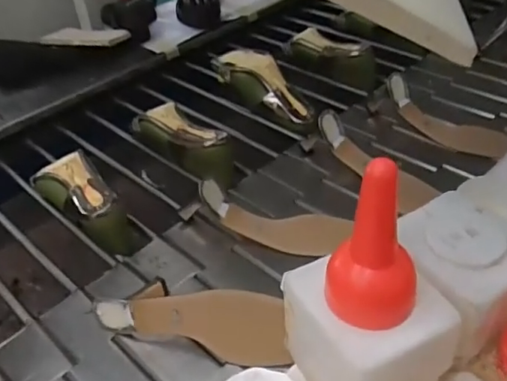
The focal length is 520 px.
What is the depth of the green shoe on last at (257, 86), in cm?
93.7
